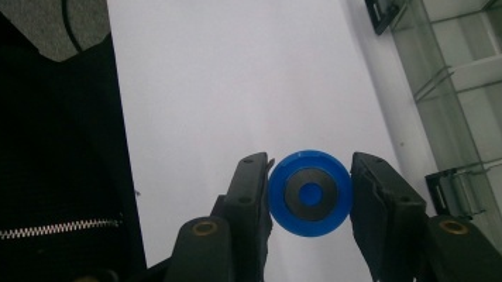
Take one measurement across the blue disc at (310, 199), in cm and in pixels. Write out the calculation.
Physical size ≈ 2.5 cm
Opposite edges: (310, 151), (310, 236)
Apparent size = 236 - 151 = 85 px
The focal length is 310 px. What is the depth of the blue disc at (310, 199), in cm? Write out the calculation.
Depth = focal length · physical size / apparent size = 310 · 2.5 / 85 = 9.1 cm
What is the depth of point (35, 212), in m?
0.202
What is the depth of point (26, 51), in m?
0.291
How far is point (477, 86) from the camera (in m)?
0.188
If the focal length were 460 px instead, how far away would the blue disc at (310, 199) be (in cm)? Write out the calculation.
Depth = focal length · physical size / apparent size = 460 · 2.5 / 85 = 13.5 cm
